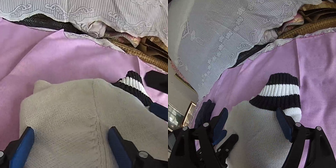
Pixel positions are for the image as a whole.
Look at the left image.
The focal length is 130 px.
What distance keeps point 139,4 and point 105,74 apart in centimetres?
33.7

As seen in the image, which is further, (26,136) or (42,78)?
(42,78)

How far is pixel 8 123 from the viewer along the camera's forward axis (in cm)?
11.9

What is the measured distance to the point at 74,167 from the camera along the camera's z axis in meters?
0.078

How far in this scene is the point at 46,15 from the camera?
1.320 ft

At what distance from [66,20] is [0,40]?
0.255 meters

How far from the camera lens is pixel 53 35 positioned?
285mm

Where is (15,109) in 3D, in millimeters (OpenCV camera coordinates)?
(-84, 30, 138)

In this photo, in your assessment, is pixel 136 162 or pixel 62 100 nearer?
pixel 136 162

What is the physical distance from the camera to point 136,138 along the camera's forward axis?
10.3cm

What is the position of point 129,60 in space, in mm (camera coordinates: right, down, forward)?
(126, -67, 329)

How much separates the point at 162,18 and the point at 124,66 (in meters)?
0.311

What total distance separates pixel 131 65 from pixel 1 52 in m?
0.310

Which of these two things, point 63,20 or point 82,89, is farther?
point 63,20

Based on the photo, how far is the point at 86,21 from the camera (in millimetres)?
425

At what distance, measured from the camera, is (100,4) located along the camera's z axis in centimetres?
38.5

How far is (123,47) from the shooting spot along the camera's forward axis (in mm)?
462

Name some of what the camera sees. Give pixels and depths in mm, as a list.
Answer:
- woven straw mat (154,61): 491 mm
- white knitted garment (82,127): 107 mm
